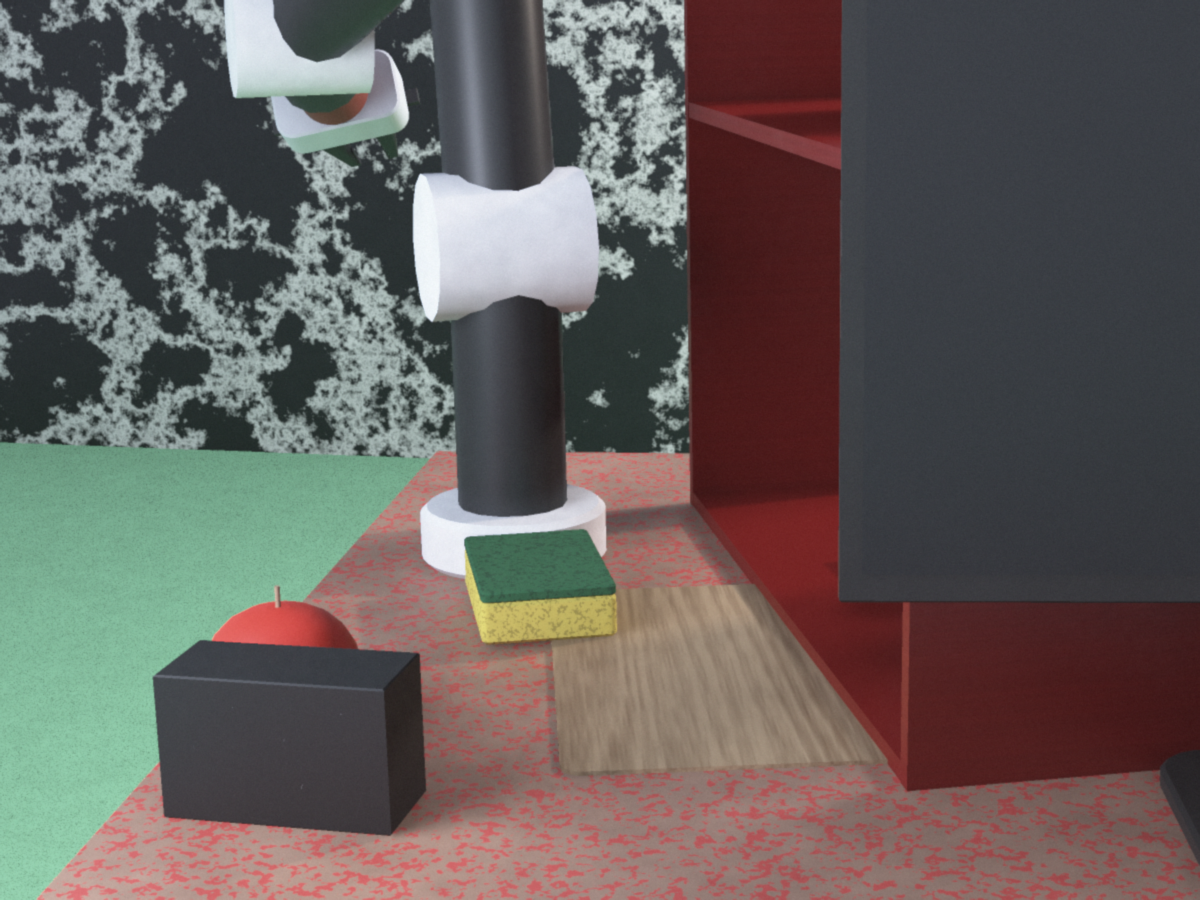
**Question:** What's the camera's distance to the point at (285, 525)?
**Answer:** Depth: 390 cm.

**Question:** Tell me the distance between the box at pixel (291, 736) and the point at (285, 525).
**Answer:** Best guess: 312 cm.

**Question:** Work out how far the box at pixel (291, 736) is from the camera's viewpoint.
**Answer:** Looks like 82 cm.

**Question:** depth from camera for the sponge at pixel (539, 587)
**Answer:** Estimated at 105 cm.

